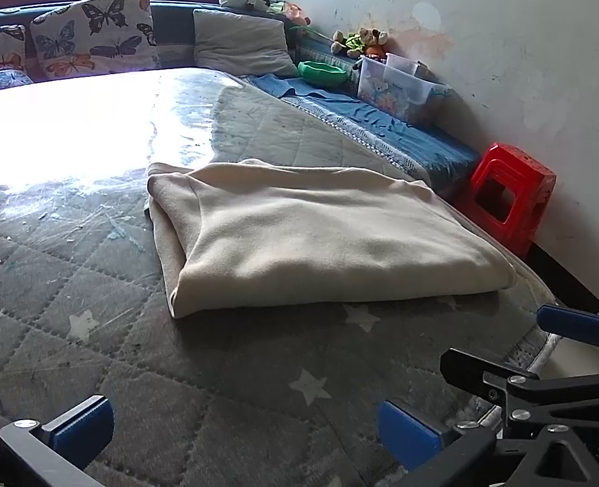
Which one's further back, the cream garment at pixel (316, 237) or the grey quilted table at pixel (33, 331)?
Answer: cream garment
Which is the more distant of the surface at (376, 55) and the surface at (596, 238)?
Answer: surface at (376, 55)
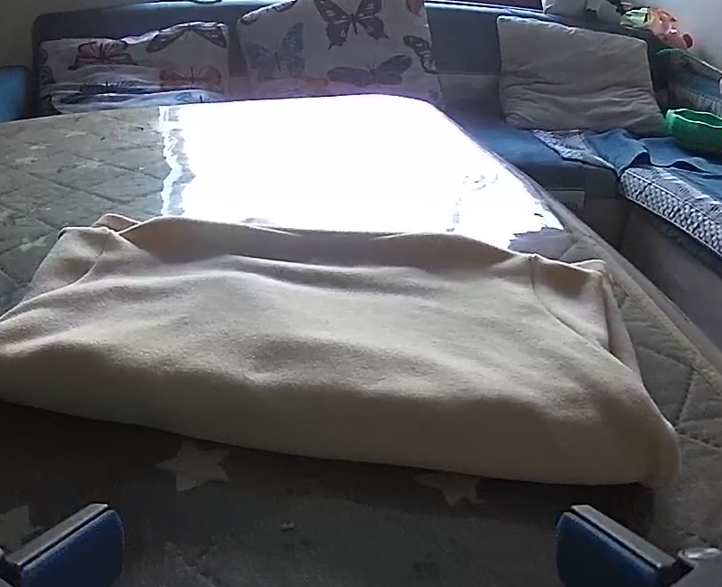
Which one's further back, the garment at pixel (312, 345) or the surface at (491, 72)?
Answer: surface at (491, 72)
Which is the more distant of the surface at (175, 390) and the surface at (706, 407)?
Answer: surface at (706, 407)
